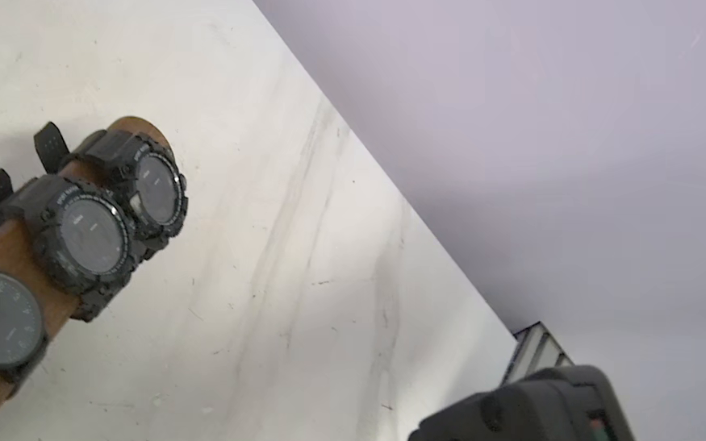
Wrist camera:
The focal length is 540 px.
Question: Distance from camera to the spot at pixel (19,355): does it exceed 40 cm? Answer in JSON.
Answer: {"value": false}

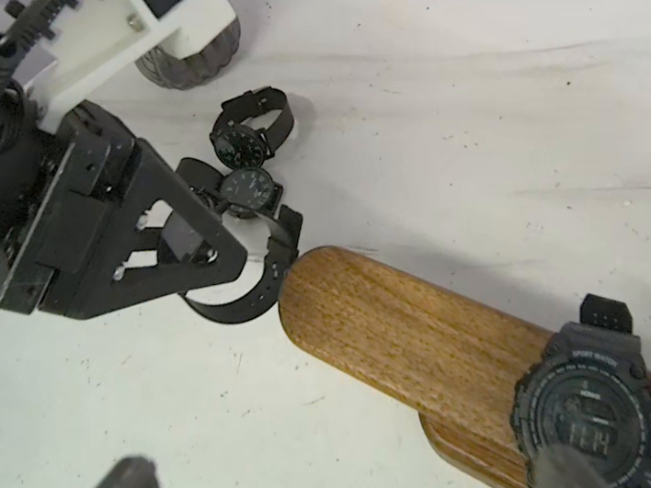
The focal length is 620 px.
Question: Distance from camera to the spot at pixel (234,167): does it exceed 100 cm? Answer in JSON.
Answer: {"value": false}

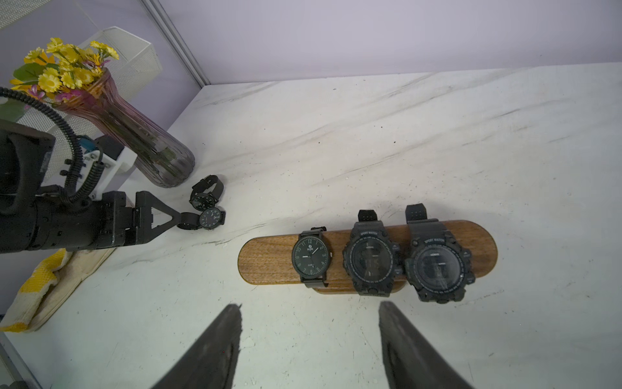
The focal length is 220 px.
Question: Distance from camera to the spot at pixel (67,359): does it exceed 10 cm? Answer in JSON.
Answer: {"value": true}

